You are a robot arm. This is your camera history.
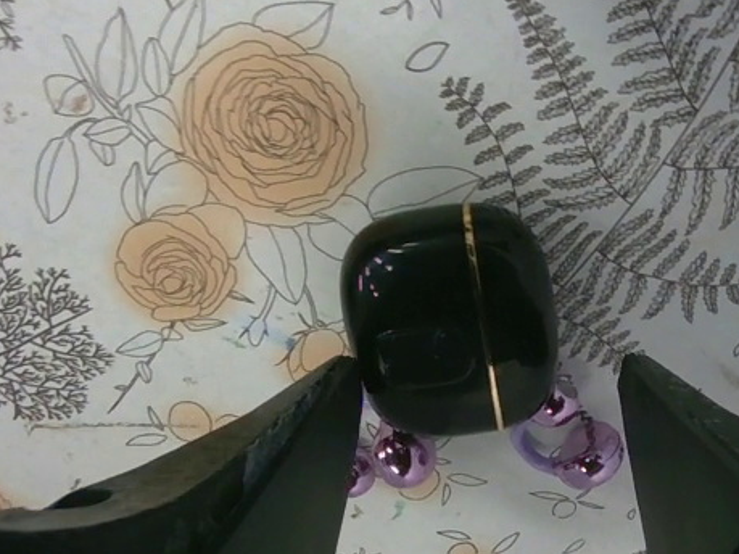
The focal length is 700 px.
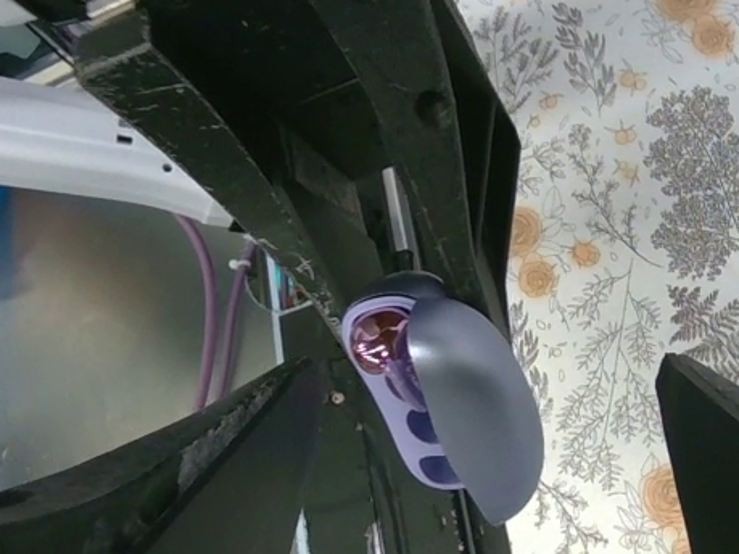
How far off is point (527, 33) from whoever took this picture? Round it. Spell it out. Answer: fifty-six centimetres
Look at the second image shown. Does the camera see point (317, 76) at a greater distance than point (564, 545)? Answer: no
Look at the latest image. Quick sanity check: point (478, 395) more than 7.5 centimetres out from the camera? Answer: yes
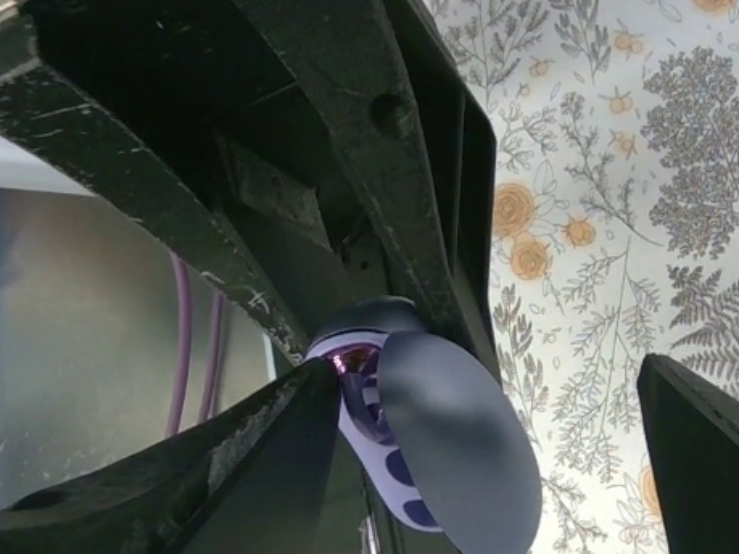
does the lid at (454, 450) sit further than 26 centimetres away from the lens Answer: no
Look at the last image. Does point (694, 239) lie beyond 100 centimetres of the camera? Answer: no
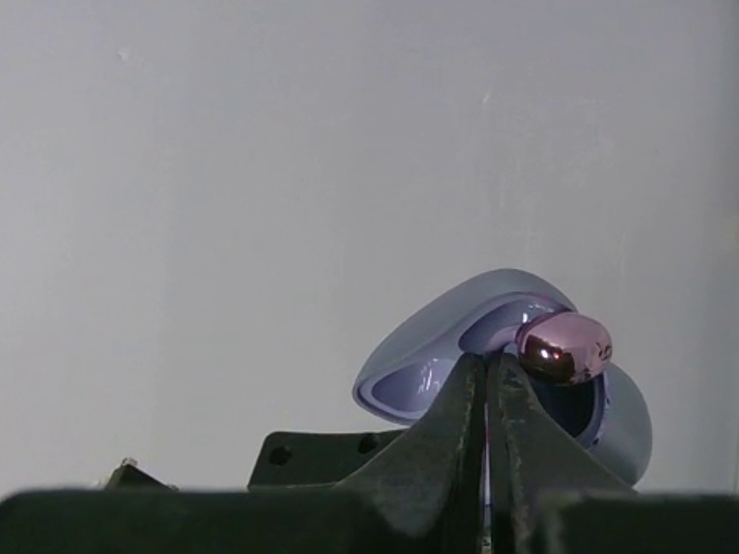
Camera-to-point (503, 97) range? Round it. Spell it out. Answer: sixty-five centimetres
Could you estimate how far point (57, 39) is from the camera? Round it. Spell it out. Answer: sixty centimetres
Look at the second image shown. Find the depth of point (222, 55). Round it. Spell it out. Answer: seventeen centimetres
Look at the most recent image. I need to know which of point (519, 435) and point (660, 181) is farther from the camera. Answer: point (660, 181)
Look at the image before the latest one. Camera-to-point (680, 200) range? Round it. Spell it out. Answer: forty-two centimetres
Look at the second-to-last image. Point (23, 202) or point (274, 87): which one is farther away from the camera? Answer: point (23, 202)
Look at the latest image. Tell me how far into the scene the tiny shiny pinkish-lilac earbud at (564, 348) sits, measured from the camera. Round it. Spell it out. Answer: fourteen centimetres
